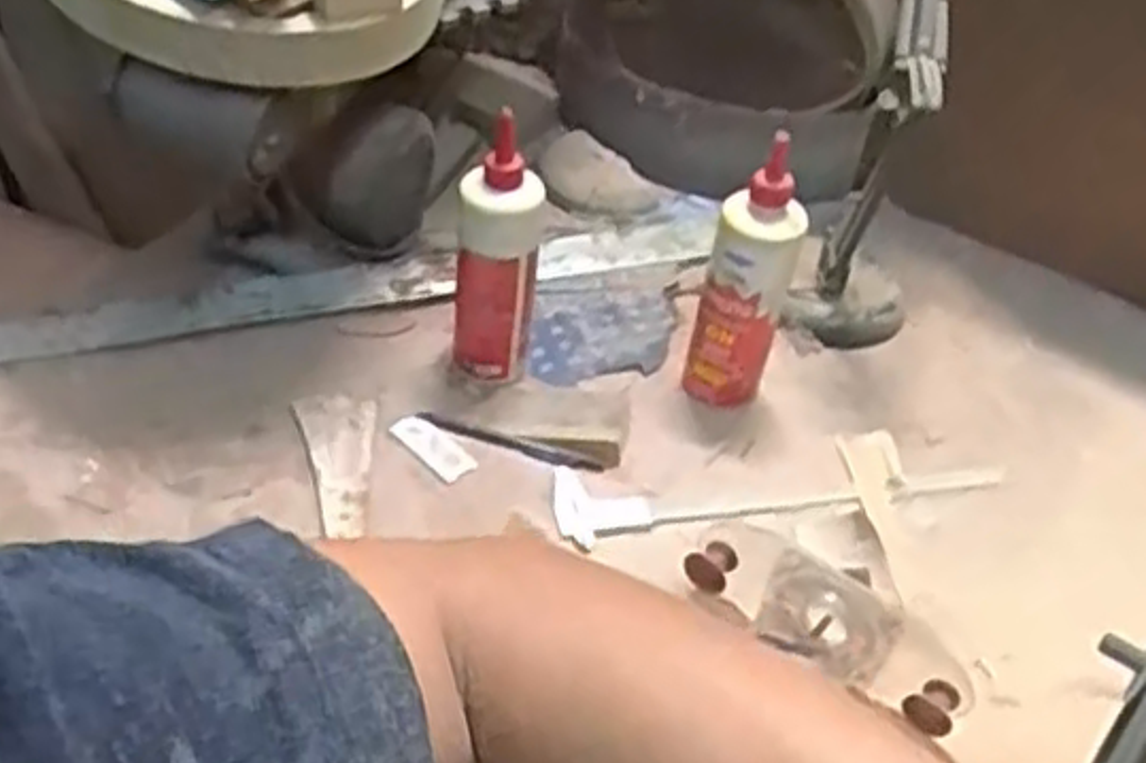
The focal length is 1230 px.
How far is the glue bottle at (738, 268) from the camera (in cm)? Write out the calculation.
Endpoints: (790, 136), (706, 404)
Actual size ~ 22.5 cm
Size in the image = sqrt((790 - 706)**2 + (404 - 136)**2) = 281 px
Depth = focal length * actual size / size in the image = 1230 * 22.5 / 281 = 98.5 cm
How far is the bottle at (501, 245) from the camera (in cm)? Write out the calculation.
Endpoints: (506, 106), (495, 384)
Actual size ~ 22.4 cm
Size in the image = sqrt((506 - 495)**2 + (384 - 106)**2) = 278 px
Depth = focal length * actual size / size in the image = 1230 * 22.4 / 278 = 99.1 cm
